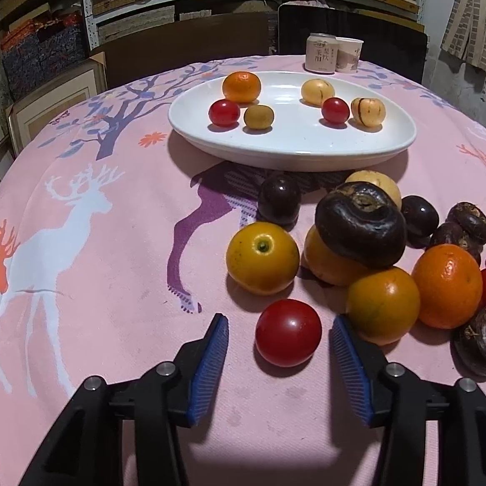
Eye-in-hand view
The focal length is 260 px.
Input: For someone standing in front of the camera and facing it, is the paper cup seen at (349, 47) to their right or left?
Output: left
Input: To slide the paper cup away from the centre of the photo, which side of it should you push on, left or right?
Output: left
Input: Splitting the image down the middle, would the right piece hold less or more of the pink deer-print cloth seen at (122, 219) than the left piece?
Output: less
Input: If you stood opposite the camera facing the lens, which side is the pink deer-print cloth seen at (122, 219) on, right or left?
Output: right
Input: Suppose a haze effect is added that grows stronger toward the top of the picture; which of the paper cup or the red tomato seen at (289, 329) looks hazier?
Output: the paper cup
